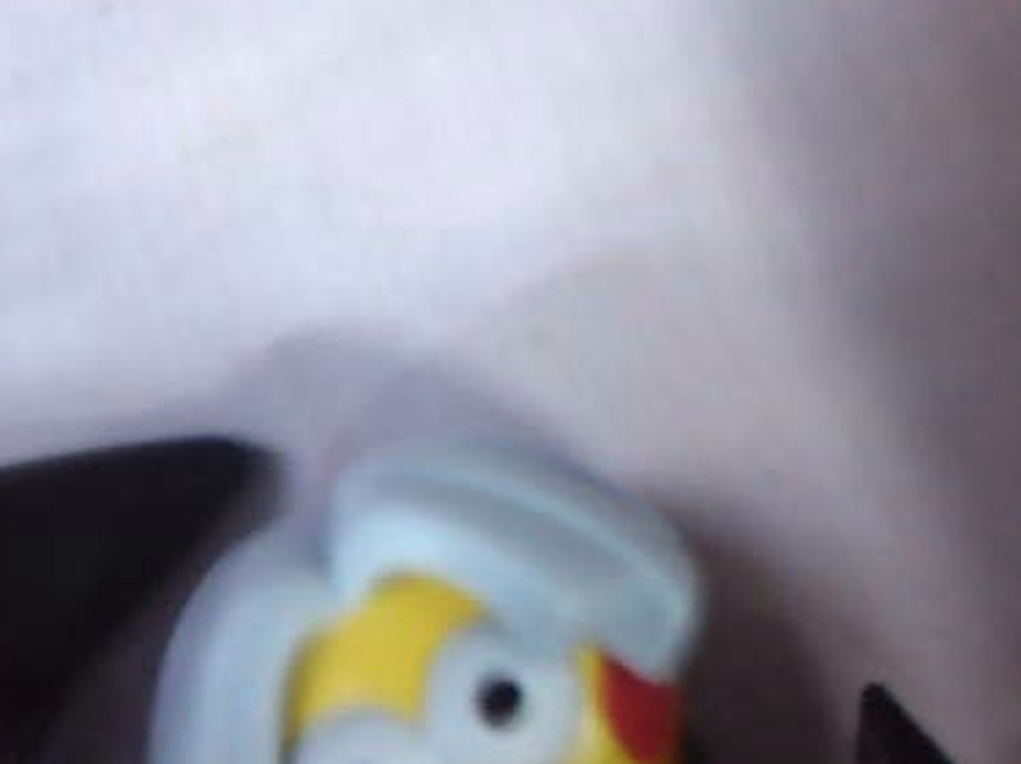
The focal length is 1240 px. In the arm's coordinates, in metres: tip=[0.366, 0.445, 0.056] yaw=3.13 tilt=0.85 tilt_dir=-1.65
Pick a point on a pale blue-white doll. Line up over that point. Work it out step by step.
Pale blue-white doll: pixel (429, 705)
Spot straight below the gripper: (478, 708)
Gap right in the image ≈ -0.004 m
Gap up in the image ≈ 0.001 m
Image right, in the arm's axes = (cos(yaw), sin(yaw)) = (cos(3.13), sin(3.13)) = (-1.000, 0.012)
Image up, in the arm's axes = (-sin(yaw), cos(yaw)) = (-0.012, -1.000)
Move = gap right * image right + gap up * image up = -0.004 * (-1.000, 0.012) + 0.001 * (-0.012, -1.000) = (0.004, -0.001) m
Target = tip + move = (0.366, 0.445) + (0.004, -0.001) = (0.370, 0.444) m
Distance to move = sqrt(0.004^2 + (-0.001)^2) = 0.004 m
Lined up to begin with (within 0.02 m)? 0.004 < 0.02, so yes
